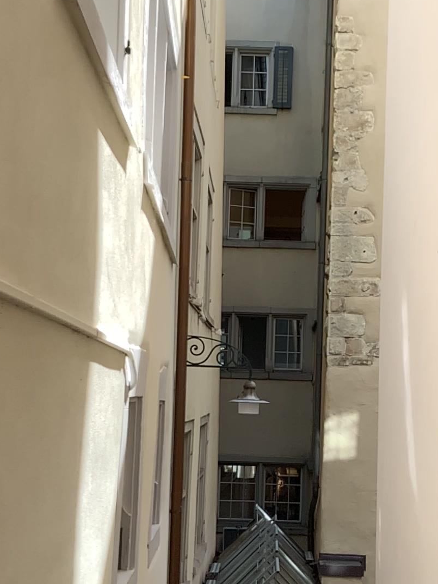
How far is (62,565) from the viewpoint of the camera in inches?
112

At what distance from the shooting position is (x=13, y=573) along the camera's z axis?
2204 millimetres

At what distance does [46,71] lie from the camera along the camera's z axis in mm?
2381

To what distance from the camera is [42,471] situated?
8.15 feet

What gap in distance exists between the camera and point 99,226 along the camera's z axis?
317 cm

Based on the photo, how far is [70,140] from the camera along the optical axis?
2.73 m

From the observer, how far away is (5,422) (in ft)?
6.92

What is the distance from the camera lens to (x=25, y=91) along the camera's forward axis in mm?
2179

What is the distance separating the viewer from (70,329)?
2.74 metres
